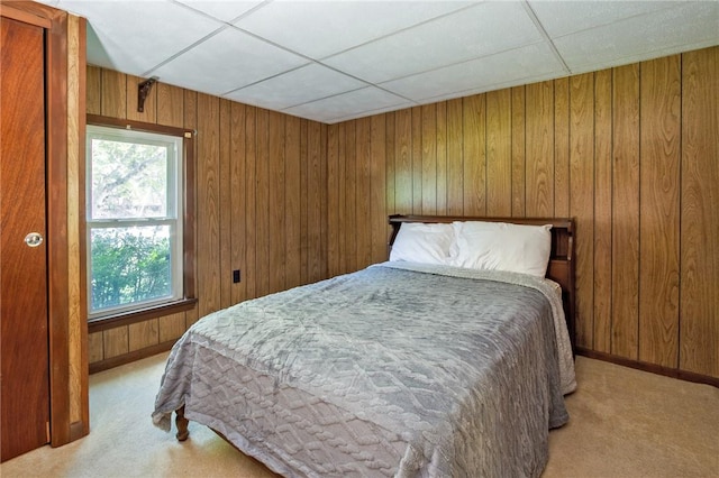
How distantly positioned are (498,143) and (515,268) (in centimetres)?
112

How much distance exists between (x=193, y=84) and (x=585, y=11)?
2.65 metres

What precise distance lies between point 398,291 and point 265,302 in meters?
0.78

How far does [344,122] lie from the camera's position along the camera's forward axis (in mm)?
4137

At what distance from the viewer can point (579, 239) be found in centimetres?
278

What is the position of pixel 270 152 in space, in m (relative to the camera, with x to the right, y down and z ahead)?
(-0.89, -0.86, 3.69)

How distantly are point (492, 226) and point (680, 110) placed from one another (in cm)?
134

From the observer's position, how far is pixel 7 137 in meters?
1.65

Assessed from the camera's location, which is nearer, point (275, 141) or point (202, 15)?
point (202, 15)

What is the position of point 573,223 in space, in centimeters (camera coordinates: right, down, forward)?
(158, -11, 275)

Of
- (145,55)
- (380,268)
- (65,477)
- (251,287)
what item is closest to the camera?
(65,477)

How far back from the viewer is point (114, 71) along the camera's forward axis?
8.59 feet

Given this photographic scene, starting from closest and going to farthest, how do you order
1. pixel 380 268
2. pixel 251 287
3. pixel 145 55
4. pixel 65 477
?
1. pixel 65 477
2. pixel 145 55
3. pixel 380 268
4. pixel 251 287

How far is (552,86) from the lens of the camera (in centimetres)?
284

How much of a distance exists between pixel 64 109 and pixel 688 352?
3848 millimetres

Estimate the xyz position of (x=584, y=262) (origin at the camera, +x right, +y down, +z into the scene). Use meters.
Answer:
(1.68, 0.17, 2.77)

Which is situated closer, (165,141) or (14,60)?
(14,60)

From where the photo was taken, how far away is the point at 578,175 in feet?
9.07

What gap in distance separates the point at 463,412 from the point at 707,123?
2501 millimetres

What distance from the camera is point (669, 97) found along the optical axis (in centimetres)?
240

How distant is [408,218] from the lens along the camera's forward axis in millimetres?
3553

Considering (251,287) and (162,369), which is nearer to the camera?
(162,369)

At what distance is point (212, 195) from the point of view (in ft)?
10.6
